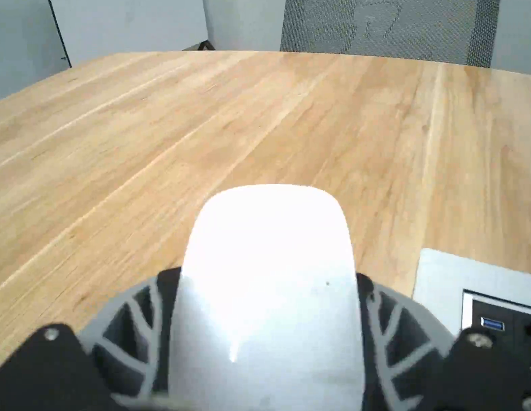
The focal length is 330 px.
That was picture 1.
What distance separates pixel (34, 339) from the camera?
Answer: Somewhere near 2.7 inches.
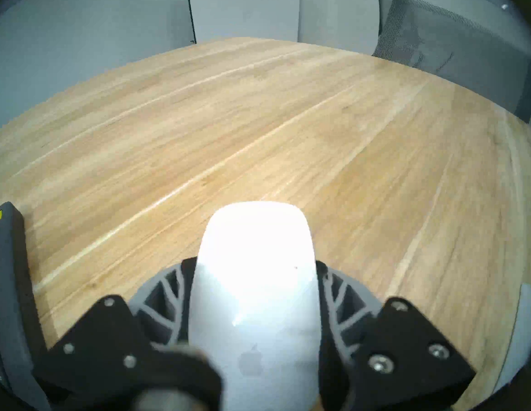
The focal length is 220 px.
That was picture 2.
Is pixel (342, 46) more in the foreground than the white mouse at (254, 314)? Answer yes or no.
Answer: No.
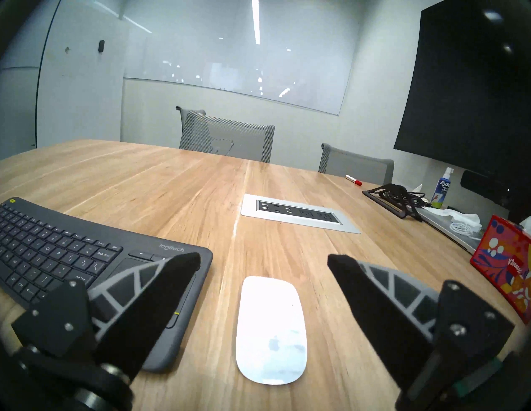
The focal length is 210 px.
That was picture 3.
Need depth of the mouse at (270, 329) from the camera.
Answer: I'd say 6.2 inches.
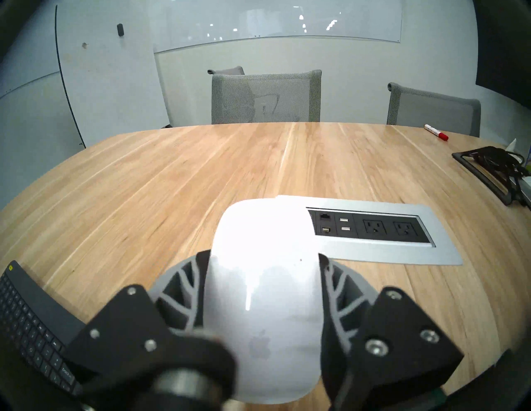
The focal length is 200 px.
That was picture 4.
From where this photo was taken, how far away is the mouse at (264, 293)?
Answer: Roughly 3.6 inches from the viewpoint.
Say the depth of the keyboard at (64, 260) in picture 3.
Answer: About 6.3 inches.
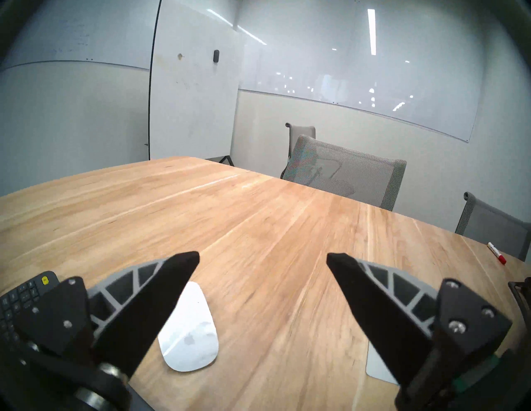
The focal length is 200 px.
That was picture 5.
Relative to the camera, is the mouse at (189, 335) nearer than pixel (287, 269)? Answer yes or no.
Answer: Yes.
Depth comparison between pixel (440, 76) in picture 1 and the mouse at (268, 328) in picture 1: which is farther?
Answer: That's pixel (440, 76) in picture 1.
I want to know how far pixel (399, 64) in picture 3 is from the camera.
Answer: Roughly 55.0 inches from the viewpoint.
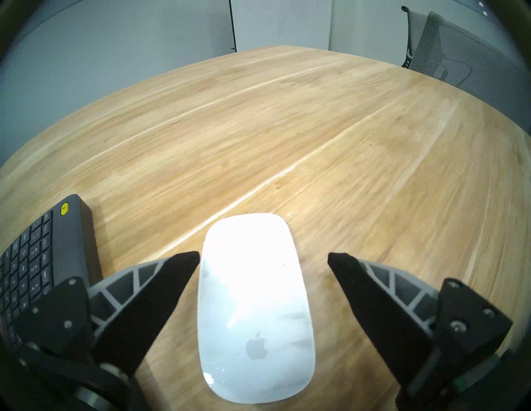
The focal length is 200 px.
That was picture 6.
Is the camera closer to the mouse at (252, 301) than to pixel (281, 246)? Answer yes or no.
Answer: Yes.
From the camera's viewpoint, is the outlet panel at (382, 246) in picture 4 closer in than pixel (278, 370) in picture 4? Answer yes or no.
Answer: No.
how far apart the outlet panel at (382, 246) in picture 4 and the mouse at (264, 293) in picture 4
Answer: 8.0 inches or so.
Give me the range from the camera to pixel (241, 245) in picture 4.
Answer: Estimated at 4.3 inches.
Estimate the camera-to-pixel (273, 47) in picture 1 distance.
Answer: The camera is 99.6 inches from pixel (273, 47) in picture 1.
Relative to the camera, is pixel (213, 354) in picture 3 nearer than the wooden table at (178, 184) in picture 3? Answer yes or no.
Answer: Yes.
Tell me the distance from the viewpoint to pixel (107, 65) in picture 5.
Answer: Looks like 54.0 inches.
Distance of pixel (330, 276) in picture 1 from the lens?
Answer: Around 4.2 inches.
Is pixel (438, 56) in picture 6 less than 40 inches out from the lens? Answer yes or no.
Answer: Yes.
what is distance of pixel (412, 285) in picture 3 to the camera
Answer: I'd estimate 2.7 inches.
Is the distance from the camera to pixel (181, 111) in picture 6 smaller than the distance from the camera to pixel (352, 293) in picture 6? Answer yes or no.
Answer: No.
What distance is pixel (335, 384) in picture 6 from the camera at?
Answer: 3.4 inches or so.
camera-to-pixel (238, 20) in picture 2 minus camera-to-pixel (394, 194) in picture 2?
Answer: Pixel (238, 20) in picture 2 is 57.5 inches farther back.
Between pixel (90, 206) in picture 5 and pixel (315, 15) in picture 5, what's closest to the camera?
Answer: Pixel (90, 206) in picture 5 is closer to the camera.
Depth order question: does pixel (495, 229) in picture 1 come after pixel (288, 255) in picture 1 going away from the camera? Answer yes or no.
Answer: Yes.
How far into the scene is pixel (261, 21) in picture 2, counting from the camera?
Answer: Close to 70.8 inches.
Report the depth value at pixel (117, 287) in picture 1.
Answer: The depth is 8.7 inches.
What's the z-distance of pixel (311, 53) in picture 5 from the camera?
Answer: That's 84.7 inches.
